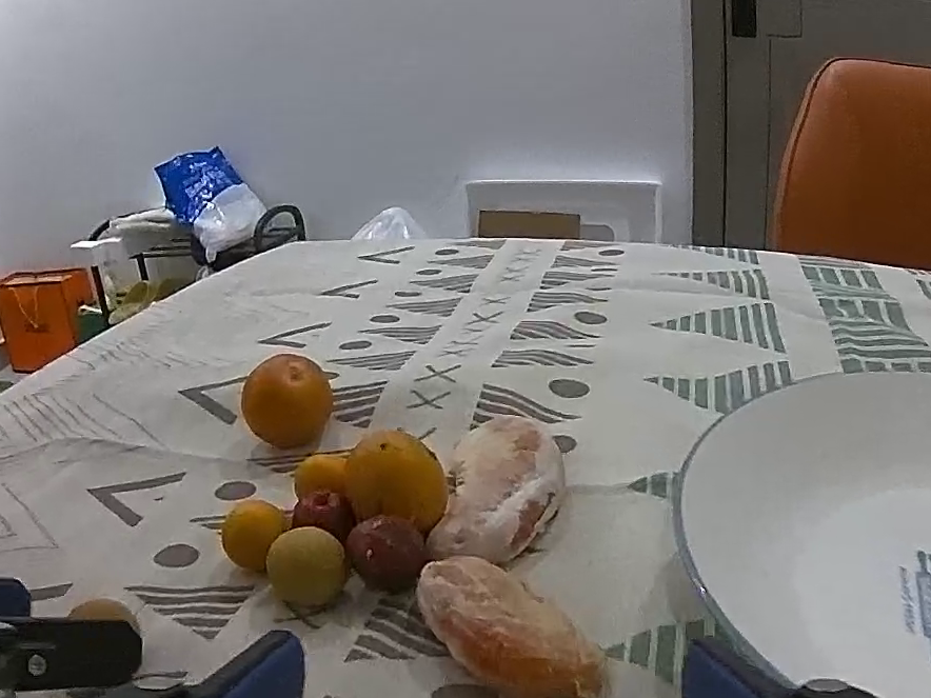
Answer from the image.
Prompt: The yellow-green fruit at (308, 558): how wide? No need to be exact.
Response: 3 centimeters

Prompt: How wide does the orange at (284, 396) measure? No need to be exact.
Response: 4 centimeters

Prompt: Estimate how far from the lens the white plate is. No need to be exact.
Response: 25 centimeters

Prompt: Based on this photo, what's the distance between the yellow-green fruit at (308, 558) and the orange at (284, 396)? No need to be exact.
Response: 11 centimeters

